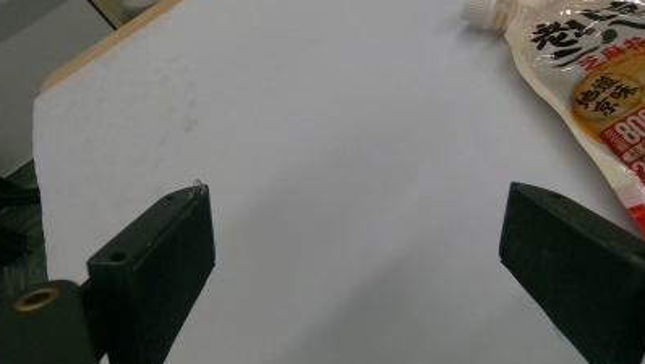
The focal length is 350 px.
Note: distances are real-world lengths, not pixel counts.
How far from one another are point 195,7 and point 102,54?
10.5 centimetres

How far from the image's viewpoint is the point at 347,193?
0.18 meters

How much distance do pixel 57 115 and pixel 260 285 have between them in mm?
274

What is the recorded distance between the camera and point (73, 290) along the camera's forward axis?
2.40 inches

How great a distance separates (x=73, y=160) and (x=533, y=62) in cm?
31.6

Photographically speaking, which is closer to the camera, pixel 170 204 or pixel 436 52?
pixel 170 204

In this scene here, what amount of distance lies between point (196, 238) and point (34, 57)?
142.1cm

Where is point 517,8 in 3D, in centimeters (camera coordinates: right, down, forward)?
(10.7, -9.5, 19.2)

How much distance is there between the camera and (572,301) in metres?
0.07

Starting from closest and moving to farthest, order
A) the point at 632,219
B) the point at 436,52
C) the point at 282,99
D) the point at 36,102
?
the point at 632,219
the point at 436,52
the point at 282,99
the point at 36,102

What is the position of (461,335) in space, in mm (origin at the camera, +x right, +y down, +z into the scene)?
(53, 59, 134)

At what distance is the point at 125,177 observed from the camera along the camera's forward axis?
0.24 meters

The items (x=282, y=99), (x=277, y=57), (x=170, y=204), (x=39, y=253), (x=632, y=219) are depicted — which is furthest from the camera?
(x=39, y=253)

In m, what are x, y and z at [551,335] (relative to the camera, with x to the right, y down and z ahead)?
(0.082, 0.055, 0.125)

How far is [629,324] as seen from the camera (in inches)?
2.43

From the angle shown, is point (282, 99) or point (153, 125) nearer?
point (282, 99)

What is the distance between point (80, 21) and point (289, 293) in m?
1.37

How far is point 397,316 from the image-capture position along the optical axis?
144mm

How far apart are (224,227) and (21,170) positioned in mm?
1492

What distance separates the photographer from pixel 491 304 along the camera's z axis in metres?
0.14

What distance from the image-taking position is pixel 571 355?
121 millimetres

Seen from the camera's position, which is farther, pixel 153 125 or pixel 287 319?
pixel 153 125

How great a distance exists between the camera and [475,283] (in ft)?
0.46
